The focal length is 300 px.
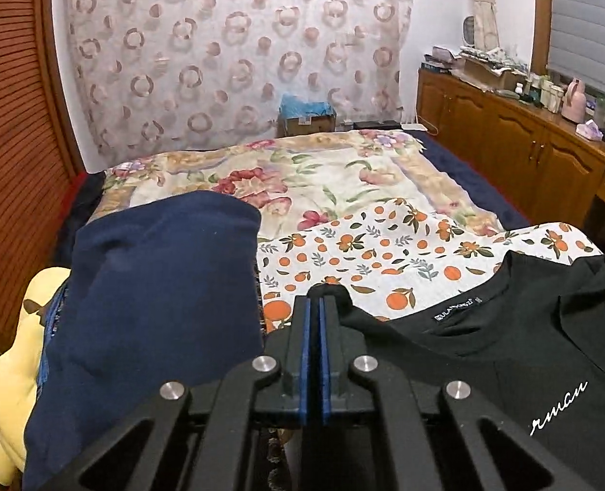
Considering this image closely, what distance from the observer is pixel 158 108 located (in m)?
1.59

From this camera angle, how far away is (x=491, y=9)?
1188 millimetres

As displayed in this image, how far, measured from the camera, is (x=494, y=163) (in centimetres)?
139.2

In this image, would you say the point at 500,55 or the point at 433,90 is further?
the point at 433,90

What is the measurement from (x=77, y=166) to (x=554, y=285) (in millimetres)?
1344

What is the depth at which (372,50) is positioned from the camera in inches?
63.81

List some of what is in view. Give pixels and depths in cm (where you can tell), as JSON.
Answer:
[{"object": "navy folded garment", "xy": [149, 304], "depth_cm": 13.3}, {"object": "orange-print cloth", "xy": [396, 246], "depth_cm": 59.7}, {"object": "floral blanket", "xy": [294, 178], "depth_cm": 102.5}, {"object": "black T-shirt", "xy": [512, 357]}]

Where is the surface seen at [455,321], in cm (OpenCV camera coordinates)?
(14.2, 7.2, 24.6)

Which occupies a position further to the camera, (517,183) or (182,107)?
(182,107)

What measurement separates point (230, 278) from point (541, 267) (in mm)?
343

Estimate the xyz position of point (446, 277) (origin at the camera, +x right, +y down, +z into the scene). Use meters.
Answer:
(0.155, 0.037, 0.296)

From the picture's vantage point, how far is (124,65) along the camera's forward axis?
1.34 metres

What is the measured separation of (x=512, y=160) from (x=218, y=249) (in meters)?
1.64

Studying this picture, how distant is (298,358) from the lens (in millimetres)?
81

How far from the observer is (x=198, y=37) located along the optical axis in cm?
137.7

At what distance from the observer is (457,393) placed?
0.198ft

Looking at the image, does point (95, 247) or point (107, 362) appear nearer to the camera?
point (107, 362)

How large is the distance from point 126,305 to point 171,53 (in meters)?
1.86
